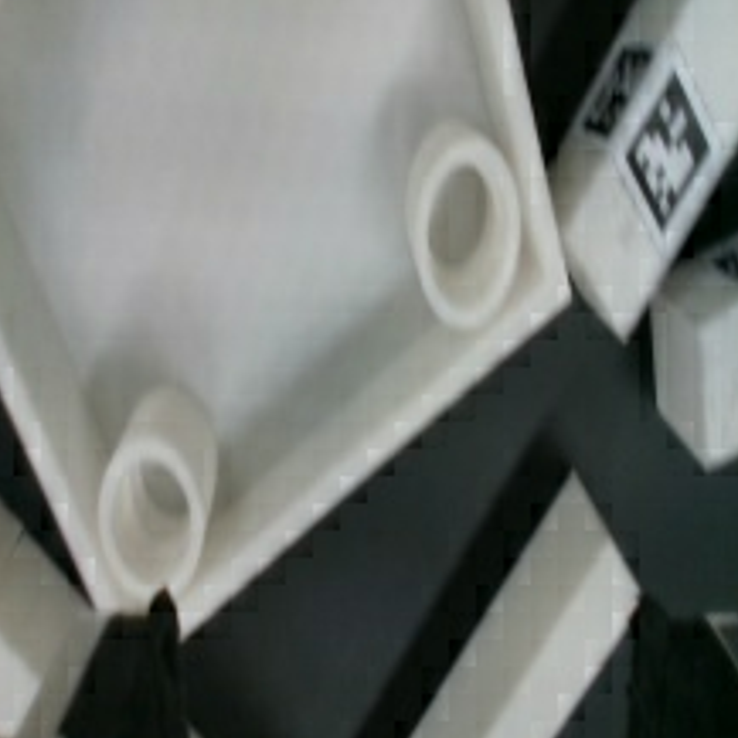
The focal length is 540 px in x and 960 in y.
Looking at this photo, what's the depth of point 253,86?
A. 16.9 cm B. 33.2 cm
A

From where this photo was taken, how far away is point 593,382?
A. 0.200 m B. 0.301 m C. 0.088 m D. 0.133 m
A

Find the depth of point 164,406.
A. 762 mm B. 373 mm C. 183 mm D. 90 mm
C

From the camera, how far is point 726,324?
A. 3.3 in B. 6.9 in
B

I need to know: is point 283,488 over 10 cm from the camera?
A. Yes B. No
A

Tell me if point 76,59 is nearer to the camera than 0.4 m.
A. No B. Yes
B

